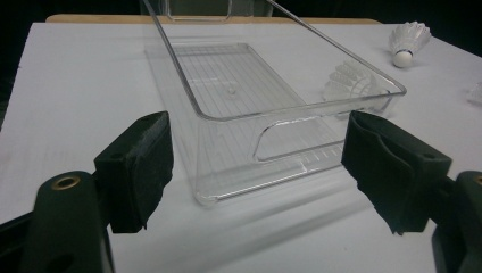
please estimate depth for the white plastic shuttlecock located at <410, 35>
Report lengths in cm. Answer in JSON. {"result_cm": 42.0}
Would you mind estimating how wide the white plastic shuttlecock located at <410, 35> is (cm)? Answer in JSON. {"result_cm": 5.7}
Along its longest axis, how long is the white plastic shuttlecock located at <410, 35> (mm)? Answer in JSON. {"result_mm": 84}
